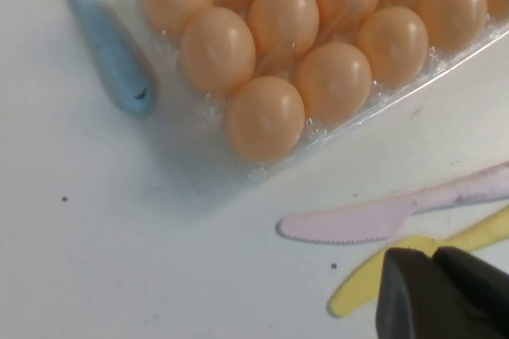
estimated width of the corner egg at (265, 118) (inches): 1.9
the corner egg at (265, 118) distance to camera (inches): 11.1
